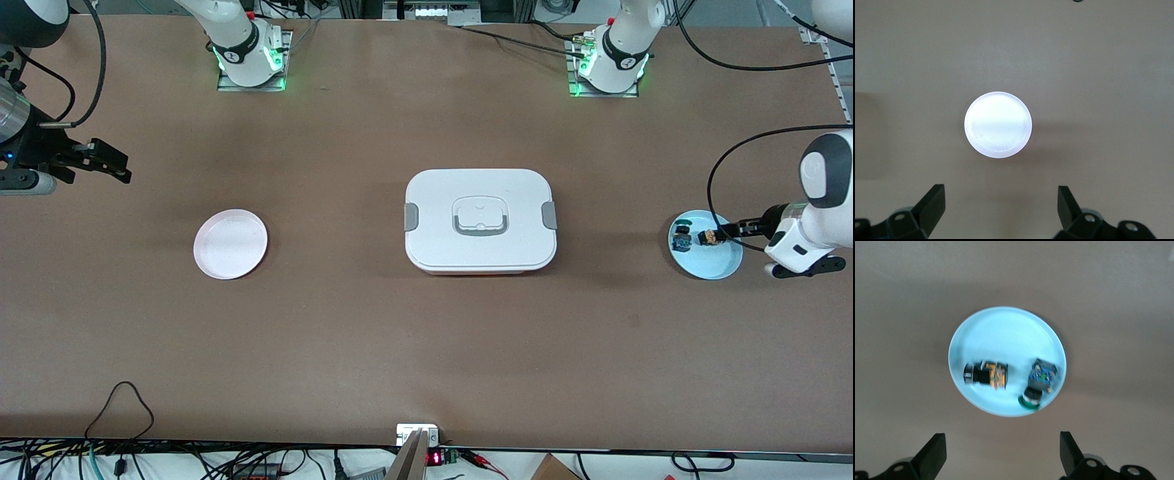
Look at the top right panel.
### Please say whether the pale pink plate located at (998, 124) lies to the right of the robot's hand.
no

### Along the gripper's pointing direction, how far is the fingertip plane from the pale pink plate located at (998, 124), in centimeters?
38.0

